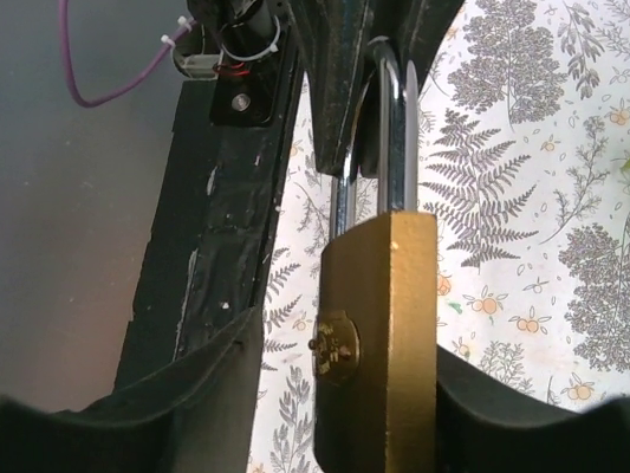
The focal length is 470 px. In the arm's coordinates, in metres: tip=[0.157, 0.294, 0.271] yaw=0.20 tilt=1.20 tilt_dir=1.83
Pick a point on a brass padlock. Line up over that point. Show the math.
Brass padlock: at (375, 342)
Where the gripper would land: (377, 375)
Error right in the image: about 0.021 m
Error up in the image: about -0.017 m (as if seen from straight overhead; perspective puts the point's pixel above the landing spot)
Image right, in the arm's axes = (cos(yaw), sin(yaw)) = (cos(0.20), sin(0.20)) = (0.980, 0.199)
Image up, in the arm's axes = (-sin(yaw), cos(yaw)) = (-0.199, 0.980)
Move = error right * image right + error up * image up = 0.021 * (0.980, 0.199) + (-0.017) * (-0.199, 0.980) = (0.024, -0.012) m
New position = tip + move = (0.157, 0.294) + (0.024, -0.012) = (0.181, 0.282) m
Distance to move = sqrt(0.024^2 + (-0.012)^2) = 0.027 m
Already lined up (within 0.02 m)? 0.027 >= 0.02, so no
